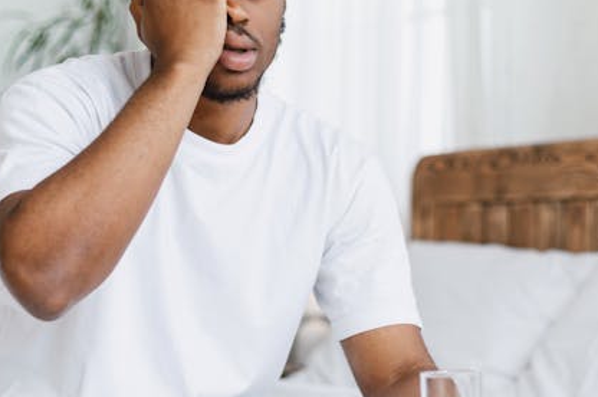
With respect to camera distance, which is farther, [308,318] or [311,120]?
[308,318]

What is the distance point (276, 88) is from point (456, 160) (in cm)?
77

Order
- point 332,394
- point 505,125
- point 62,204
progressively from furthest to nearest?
point 505,125 → point 332,394 → point 62,204

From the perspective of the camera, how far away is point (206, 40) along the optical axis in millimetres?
1329

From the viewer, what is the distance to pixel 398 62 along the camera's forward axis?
11.2 ft

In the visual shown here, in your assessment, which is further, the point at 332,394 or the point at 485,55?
the point at 485,55

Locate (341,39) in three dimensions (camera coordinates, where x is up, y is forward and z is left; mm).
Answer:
(464, 3559, -124)

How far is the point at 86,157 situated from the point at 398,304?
0.46m

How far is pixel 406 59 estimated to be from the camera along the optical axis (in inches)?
135

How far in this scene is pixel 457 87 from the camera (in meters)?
3.29

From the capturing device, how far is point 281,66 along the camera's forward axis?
3.73m

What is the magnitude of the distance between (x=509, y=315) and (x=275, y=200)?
131 centimetres

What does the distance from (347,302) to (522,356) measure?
4.05ft

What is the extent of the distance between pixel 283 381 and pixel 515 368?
520 mm

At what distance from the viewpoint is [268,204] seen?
1452 millimetres

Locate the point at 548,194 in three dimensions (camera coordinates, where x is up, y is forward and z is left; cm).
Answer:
(1, 289, -60)

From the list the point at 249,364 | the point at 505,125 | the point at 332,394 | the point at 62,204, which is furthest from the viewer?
the point at 505,125

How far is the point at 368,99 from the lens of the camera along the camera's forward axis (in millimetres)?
3503

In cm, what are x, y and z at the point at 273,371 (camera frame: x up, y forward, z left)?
(-21, 144, 3)

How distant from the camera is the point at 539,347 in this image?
8.47 ft

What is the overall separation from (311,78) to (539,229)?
98 centimetres

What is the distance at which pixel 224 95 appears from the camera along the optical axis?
1.45m
